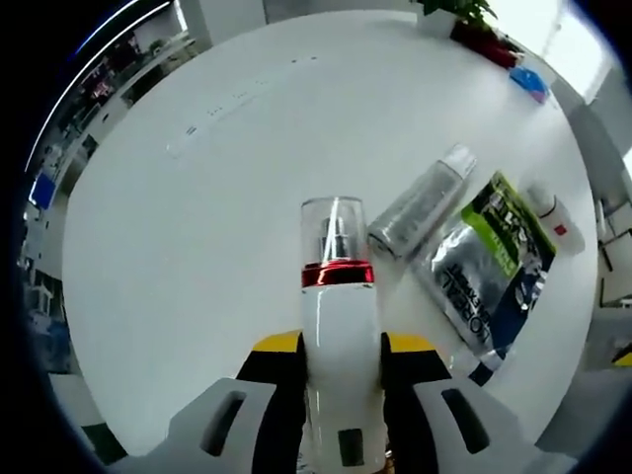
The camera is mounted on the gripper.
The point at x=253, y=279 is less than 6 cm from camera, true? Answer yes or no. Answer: No.
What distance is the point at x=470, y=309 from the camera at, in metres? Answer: 0.122
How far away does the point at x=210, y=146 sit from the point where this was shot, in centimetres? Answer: 17.7
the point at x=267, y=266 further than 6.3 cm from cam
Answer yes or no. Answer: Yes.
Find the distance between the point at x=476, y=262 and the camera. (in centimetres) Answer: 13.1
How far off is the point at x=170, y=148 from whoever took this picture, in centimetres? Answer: 18.3
